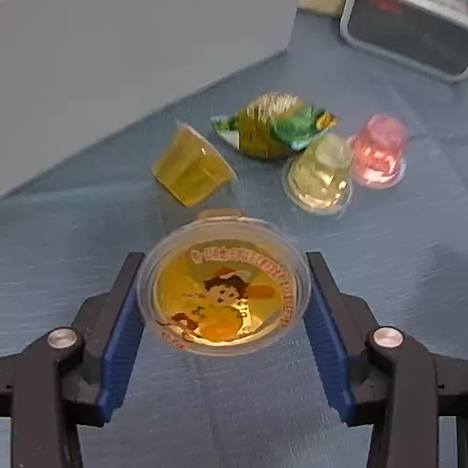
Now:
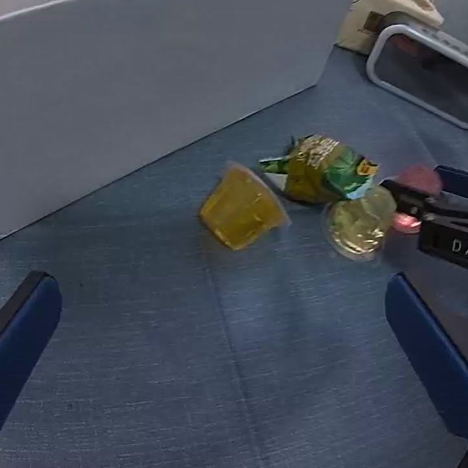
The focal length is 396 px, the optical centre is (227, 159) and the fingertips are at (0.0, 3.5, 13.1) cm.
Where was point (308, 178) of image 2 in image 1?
[259, 133]
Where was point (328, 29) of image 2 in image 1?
out of view
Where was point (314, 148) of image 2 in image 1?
[267, 105]
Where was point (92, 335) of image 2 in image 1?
[53, 290]
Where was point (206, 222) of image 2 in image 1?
[162, 182]
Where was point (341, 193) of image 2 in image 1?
[289, 145]
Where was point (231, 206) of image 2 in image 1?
[182, 165]
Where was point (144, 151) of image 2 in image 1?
[108, 120]
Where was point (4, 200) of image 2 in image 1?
out of view
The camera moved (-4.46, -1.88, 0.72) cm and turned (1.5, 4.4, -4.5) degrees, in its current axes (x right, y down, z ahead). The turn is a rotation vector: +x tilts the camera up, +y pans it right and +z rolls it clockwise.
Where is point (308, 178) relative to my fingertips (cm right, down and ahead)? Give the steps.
Same point in image 1: (259, 133)
Lens distortion: small
With the camera's turn undone = (259, 133) rotated by (-1.5, -4.4, 4.5) degrees = (230, 145)
Shift in x = 230 - 308 = -78 px
Pixels from centre = 230 - 227 = 3 px
Depth = (focal length * move right - pixels from centre * move ahead) / shift = (396 * (-4.46) - 3 * 0.72) / (-78) = (-1766.16 - 2.16) / (-78) = -1768.32 / (-78) = 22.7 cm
Right of the camera = (x - centre x) * depth / focal length = (308 - 227) * 22.7 / 396 = 4.6 cm
Down from the camera = (y - centre y) * depth / focal length = (178 - 159) * 22.7 / 396 = 1.1 cm
From the fingertips = (right, down, depth) - fingertips = (4.6, 1.1, 22.7) - (0.0, 3.5, 13.1) = (4.6, -2.4, 9.6) cm
Between the fingers? no
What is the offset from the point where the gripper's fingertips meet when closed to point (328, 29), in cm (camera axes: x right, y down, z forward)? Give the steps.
Same point in image 1: out of view, so can't triangulate
Depth: about 28.3 cm
Right of the camera: about 7.7 cm
Down from the camera: about -9.9 cm
From the fingertips = (right, down, depth) - fingertips = (7.7, -9.9, 28.3) - (0.0, 3.5, 13.1) = (7.7, -13.4, 15.2) cm
Between the fingers? no
